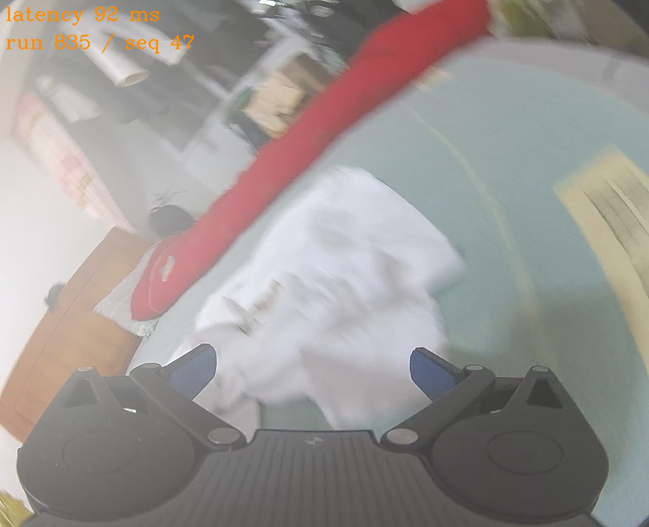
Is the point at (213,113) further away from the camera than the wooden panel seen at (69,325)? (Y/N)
Y
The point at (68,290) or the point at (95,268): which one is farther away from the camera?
The point at (95,268)
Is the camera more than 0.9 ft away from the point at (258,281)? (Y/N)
Y
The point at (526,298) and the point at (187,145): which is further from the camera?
The point at (187,145)
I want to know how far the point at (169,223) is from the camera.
6.4 ft
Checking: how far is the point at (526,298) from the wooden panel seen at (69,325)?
5.7 ft
